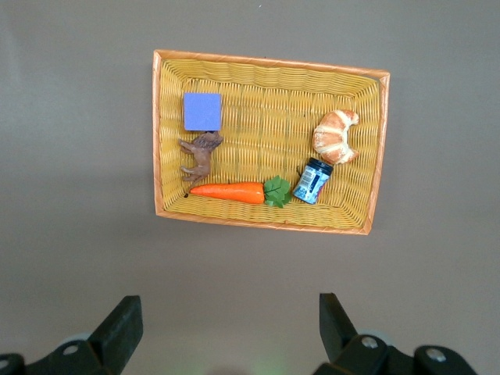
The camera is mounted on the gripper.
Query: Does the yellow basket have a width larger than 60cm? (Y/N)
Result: N.
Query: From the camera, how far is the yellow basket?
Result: 56.1cm.
